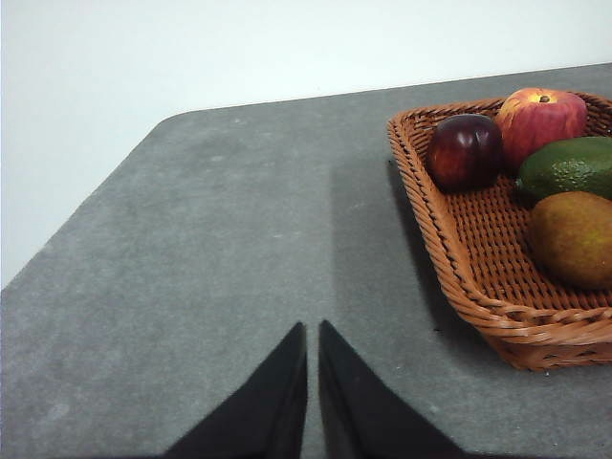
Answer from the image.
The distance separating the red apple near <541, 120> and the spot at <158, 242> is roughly 337 millimeters.
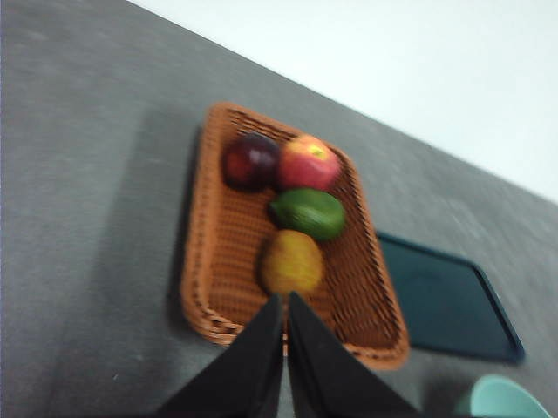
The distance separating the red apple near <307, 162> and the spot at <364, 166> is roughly 250 millimeters.
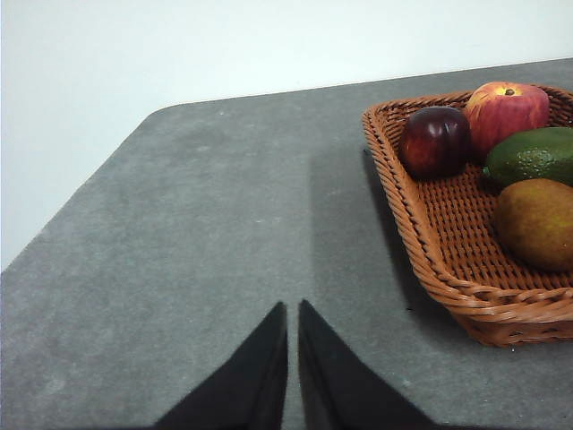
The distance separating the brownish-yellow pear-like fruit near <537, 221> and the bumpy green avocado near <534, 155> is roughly 80 millimeters.
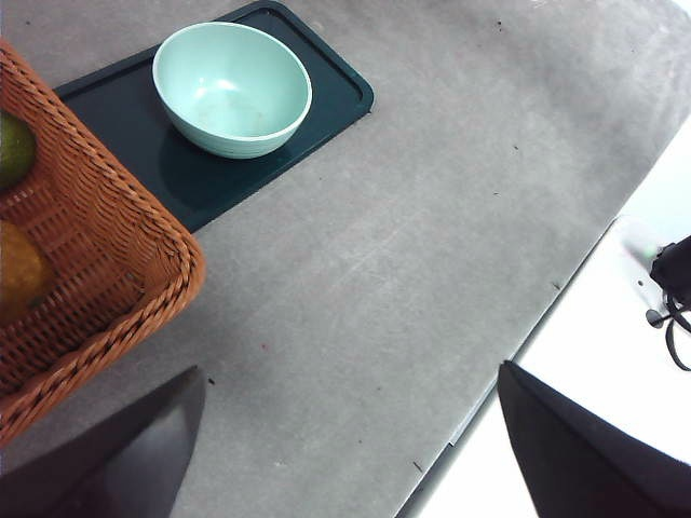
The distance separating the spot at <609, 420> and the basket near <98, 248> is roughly 428 millimeters.
